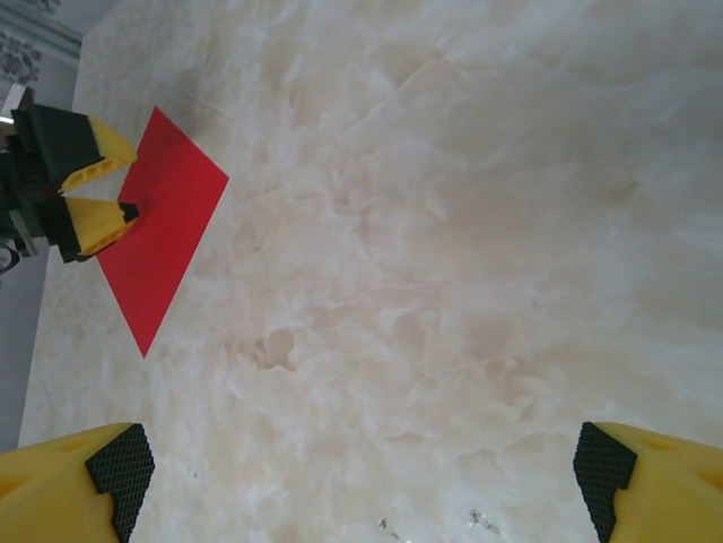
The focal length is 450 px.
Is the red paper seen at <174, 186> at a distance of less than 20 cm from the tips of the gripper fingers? no
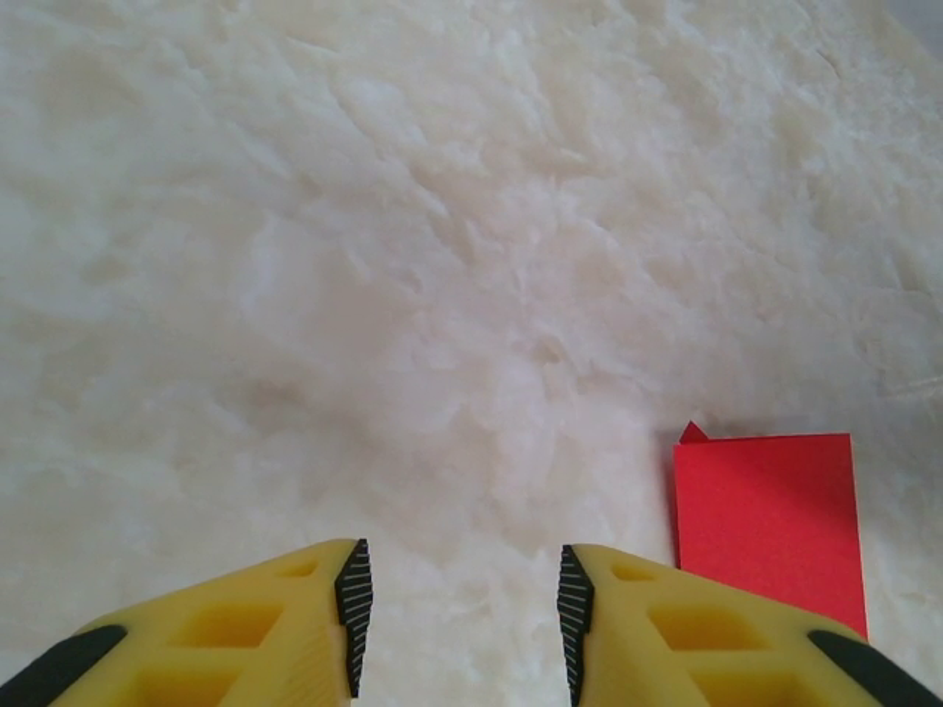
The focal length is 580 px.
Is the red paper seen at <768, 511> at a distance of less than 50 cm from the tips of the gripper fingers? yes
